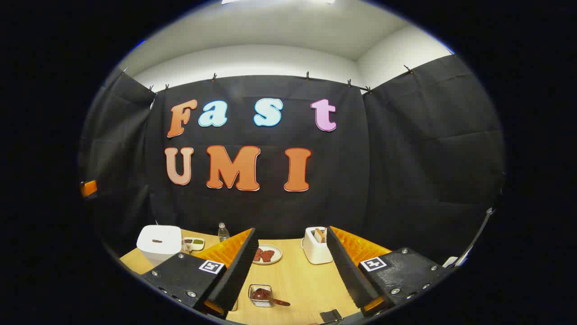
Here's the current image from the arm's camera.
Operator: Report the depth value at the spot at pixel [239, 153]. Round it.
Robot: It's about 85cm away.
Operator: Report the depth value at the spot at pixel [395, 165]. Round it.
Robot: It's about 71cm away.
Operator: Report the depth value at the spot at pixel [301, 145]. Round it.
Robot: It's about 90cm away.
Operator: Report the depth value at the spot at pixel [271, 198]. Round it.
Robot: It's about 87cm away.
